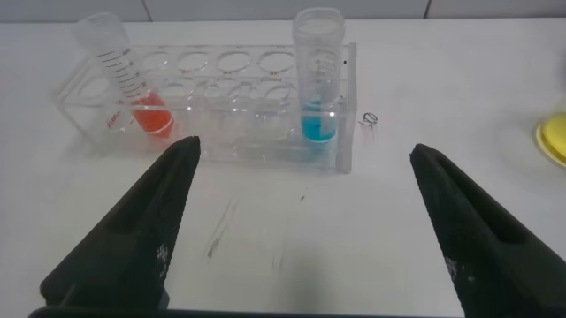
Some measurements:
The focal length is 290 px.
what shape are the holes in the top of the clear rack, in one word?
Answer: round
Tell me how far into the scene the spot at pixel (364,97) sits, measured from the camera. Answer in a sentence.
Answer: From the viewpoint of this photo, the spot at pixel (364,97) is 30.1 centimetres away.
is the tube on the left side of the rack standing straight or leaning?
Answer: it's leaning over to the left.
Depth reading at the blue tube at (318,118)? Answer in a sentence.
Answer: The picture puts the blue tube at (318,118) at a depth of 21.2 centimetres.
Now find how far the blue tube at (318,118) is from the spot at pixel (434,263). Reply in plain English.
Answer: Straight-line distance, the spot at pixel (434,263) to the blue tube at (318,118): 12.9 centimetres.
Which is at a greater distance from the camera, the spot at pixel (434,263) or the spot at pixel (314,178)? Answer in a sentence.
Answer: Of the spot at pixel (434,263) and the spot at pixel (314,178), the one with the larger depth is the spot at pixel (314,178).
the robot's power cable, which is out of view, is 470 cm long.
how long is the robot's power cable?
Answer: the power cable is 470 cm long.
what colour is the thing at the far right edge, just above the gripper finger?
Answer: it's yellow.
